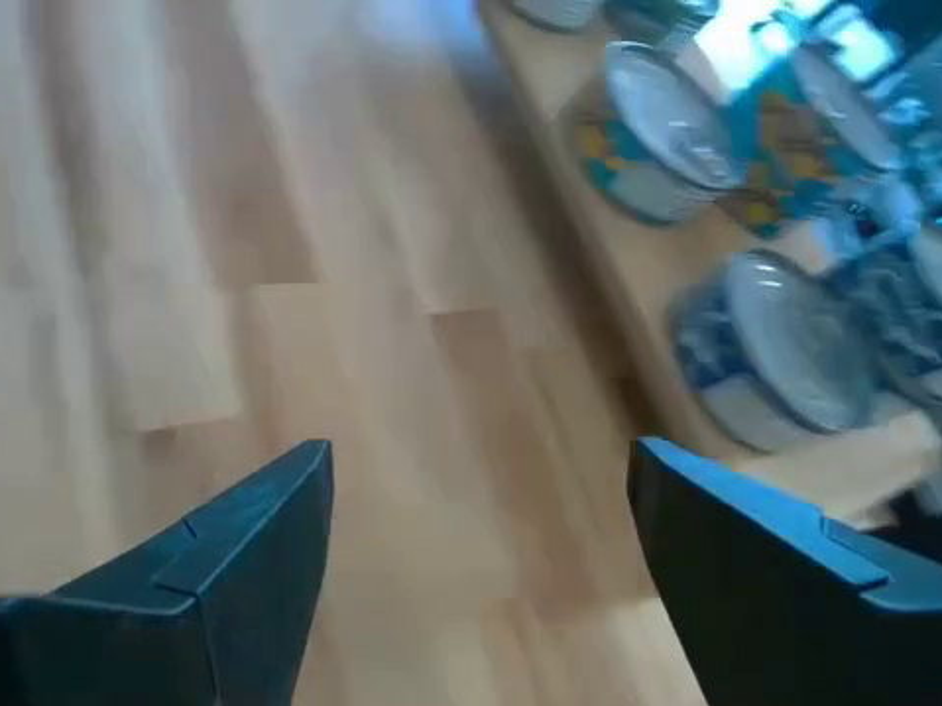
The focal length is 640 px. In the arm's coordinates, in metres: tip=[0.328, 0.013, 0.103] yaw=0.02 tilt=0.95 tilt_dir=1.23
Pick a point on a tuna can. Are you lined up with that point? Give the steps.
Tuna can: at (773, 356)
Going straight down, the gripper lands at: (298, 579)
Error right in the image: about 0.162 m
Error up in the image: about 0.085 m
Image right, in the arm's axes = (cos(yaw), sin(yaw)) = (cos(0.02), sin(0.02)) = (1.000, 0.020)
Image up, in the arm's axes = (-sin(yaw), cos(yaw)) = (-0.020, 1.000)
Move = error right * image right + error up * image up = 0.162 * (1.000, 0.020) + 0.085 * (-0.020, 1.000) = (0.160, 0.088) m
New position = tip + move = (0.328, 0.013) + (0.160, 0.088) = (0.488, 0.101) m
Length of the move = sqrt(0.160^2 + 0.088^2) = 0.183 m
Lined up (within 0.02 m)? 0.183 >= 0.02, so no
